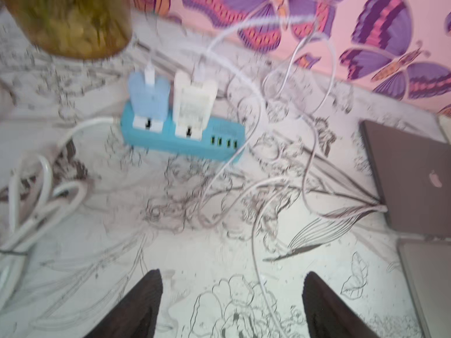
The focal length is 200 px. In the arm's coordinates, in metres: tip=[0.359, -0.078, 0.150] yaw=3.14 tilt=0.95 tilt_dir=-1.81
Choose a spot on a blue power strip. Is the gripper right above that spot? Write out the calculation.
Blue power strip: at (179, 141)
Where the gripper would land: (193, 276)
Offset right in the picture: about -0.032 m
Offset up in the picture: about 0.142 m
Picture right, in the arm's axes = (cos(yaw), sin(yaw)) = (cos(3.14), sin(3.14)) = (-1.000, 0.002)
Picture up, in the arm's axes = (-sin(yaw), cos(yaw)) = (-0.002, -1.000)
Move = offset right * picture right + offset up * picture up = -0.032 * (-1.000, 0.002) + 0.142 * (-0.002, -1.000) = (0.032, -0.142) m
New position = tip + move = (0.359, -0.078) + (0.032, -0.142) = (0.391, -0.220) m
Length of the move = sqrt(0.032^2 + (-0.142)^2) = 0.146 m
Lined up (within 0.02 m)? 0.146 >= 0.02, so no
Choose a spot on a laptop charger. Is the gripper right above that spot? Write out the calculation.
Laptop charger: at (194, 103)
Where the gripper would land: (193, 276)
Offset right in the picture: about -0.022 m
Offset up in the picture: about 0.166 m
Picture right, in the arm's axes = (cos(yaw), sin(yaw)) = (cos(3.14), sin(3.14)) = (-1.000, 0.002)
Picture up, in the arm's axes = (-sin(yaw), cos(yaw)) = (-0.002, -1.000)
Move = offset right * picture right + offset up * picture up = -0.022 * (-1.000, 0.002) + 0.166 * (-0.002, -1.000) = (0.022, -0.166) m
New position = tip + move = (0.359, -0.078) + (0.022, -0.166) = (0.381, -0.244) m
Length of the move = sqrt(0.022^2 + (-0.166)^2) = 0.167 m
Lined up (within 0.02 m)? 0.167 >= 0.02, so no
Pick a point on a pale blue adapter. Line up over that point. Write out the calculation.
Pale blue adapter: at (148, 97)
Where the gripper would land: (193, 276)
Offset right in the picture: about -0.071 m
Offset up in the picture: about 0.167 m
Picture right, in the arm's axes = (cos(yaw), sin(yaw)) = (cos(3.14), sin(3.14)) = (-1.000, 0.002)
Picture up, in the arm's axes = (-sin(yaw), cos(yaw)) = (-0.002, -1.000)
Move = offset right * picture right + offset up * picture up = -0.071 * (-1.000, 0.002) + 0.167 * (-0.002, -1.000) = (0.071, -0.167) m
New position = tip + move = (0.359, -0.078) + (0.071, -0.167) = (0.430, -0.245) m
Length of the move = sqrt(0.071^2 + (-0.167)^2) = 0.181 m
Lined up before the move (within 0.02 m)? 0.181 >= 0.02, so no
